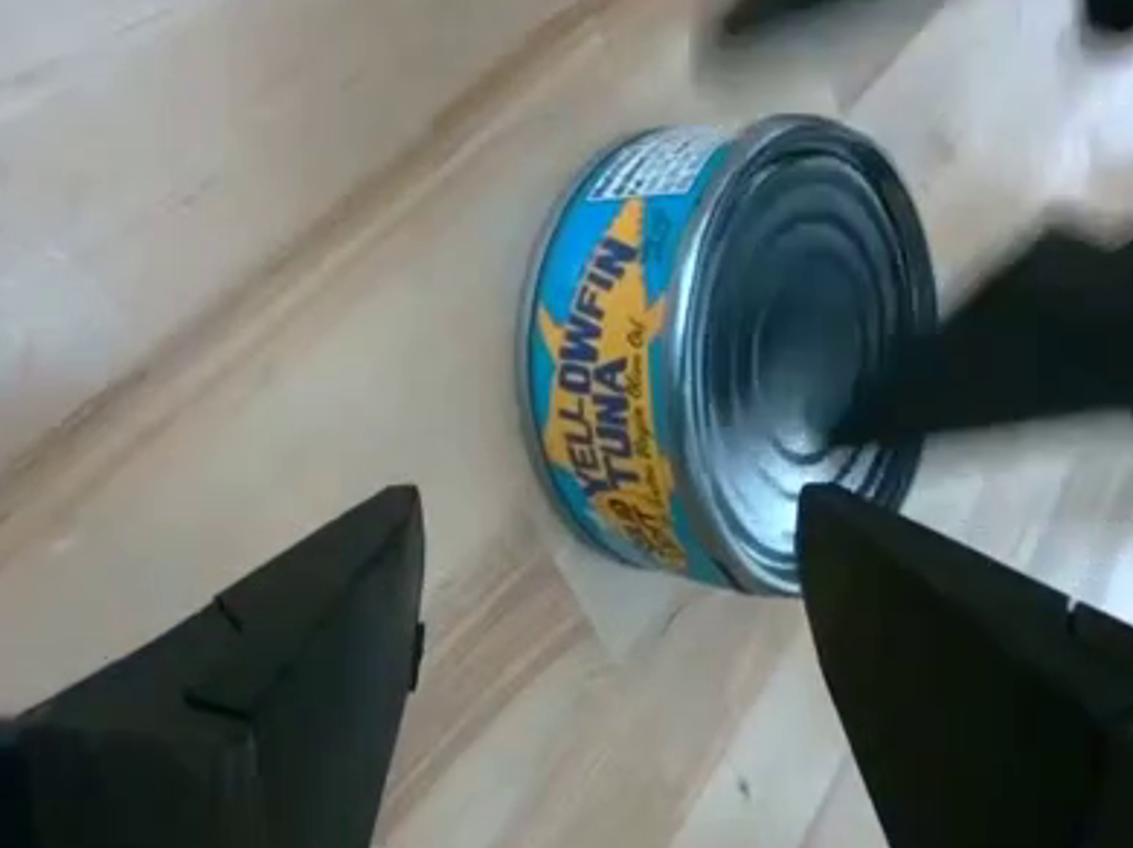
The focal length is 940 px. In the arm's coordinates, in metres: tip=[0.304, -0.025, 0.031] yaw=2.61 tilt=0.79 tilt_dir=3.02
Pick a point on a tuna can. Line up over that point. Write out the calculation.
Tuna can: at (730, 286)
Where the gripper would land: (405, 470)
Error right in the picture ≈ 0.030 m
Error up in the picture ≈ 0.027 m
Picture right, in the arm's axes = (cos(yaw), sin(yaw)) = (cos(2.61), sin(2.61)) = (-0.862, 0.507)
Picture up, in the arm's axes = (-sin(yaw), cos(yaw)) = (-0.507, -0.862)
Move = error right * picture right + error up * picture up = 0.030 * (-0.862, 0.507) + 0.027 * (-0.507, -0.862) = (-0.040, -0.008) m
Target = tip + move = (0.304, -0.025) + (-0.040, -0.008) = (0.264, -0.033) m
Distance to move = sqrt((-0.040)^2 + (-0.008)^2) = 0.041 m
Lined up before the move (within 0.02 m)? 0.041 >= 0.02, so no
